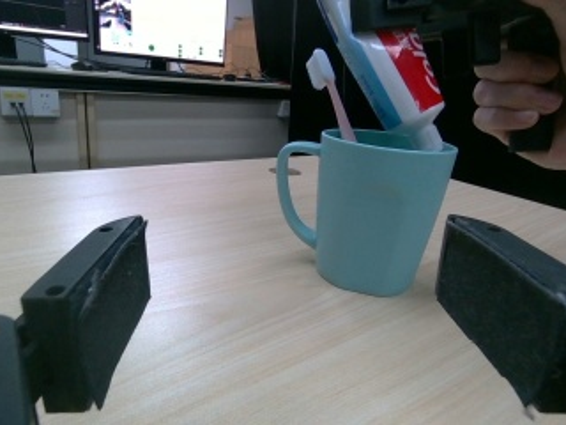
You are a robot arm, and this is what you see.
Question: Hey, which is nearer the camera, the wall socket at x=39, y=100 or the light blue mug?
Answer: light blue mug

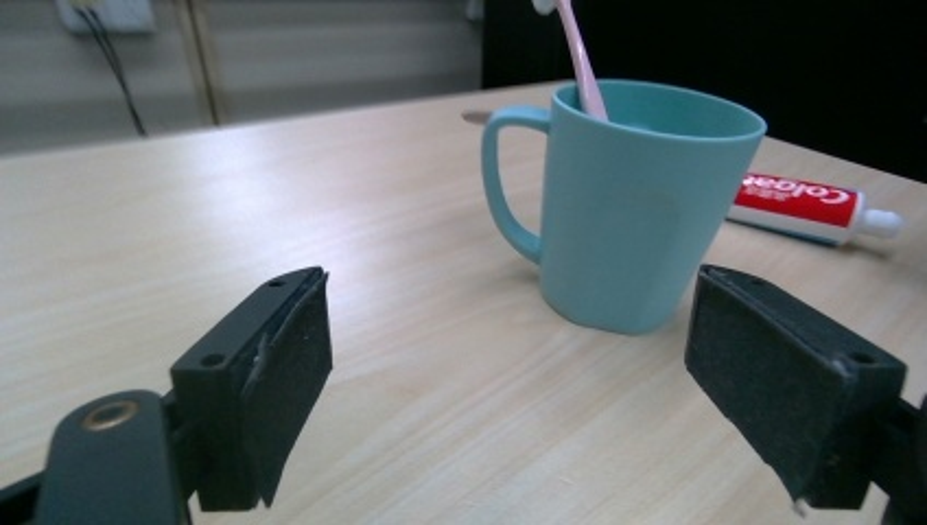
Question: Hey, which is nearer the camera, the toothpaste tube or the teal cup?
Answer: teal cup

